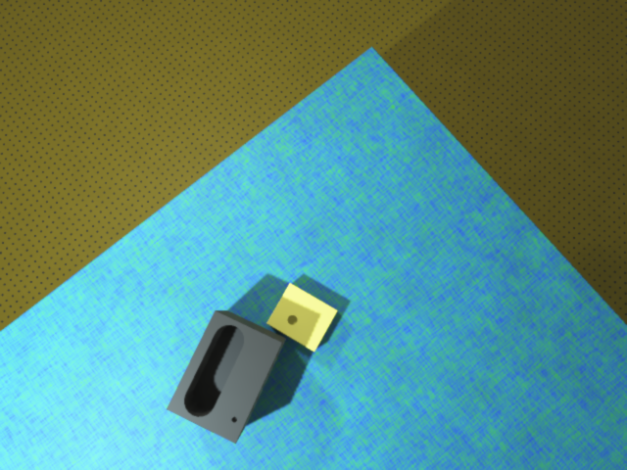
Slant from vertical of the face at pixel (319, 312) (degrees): 90 degrees
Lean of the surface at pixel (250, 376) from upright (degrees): 90 degrees
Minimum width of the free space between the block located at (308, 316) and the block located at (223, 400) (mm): 5 millimeters
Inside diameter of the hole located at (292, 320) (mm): 12 millimeters
